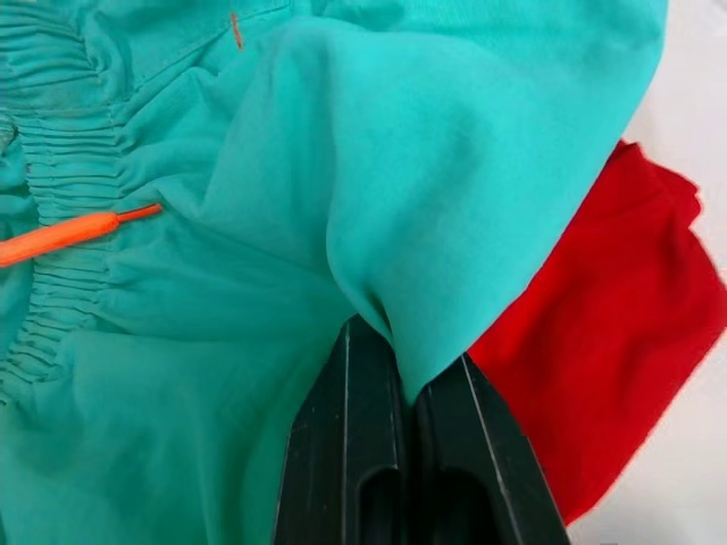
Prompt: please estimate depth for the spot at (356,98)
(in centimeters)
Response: 7.7 centimeters

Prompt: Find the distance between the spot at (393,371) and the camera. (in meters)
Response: 0.066 meters

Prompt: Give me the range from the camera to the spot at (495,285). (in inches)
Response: 2.6 inches

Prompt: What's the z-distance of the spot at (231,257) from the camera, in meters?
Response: 0.098 meters

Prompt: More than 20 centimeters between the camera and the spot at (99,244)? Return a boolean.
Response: False

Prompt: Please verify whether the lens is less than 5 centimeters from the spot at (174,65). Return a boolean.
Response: False

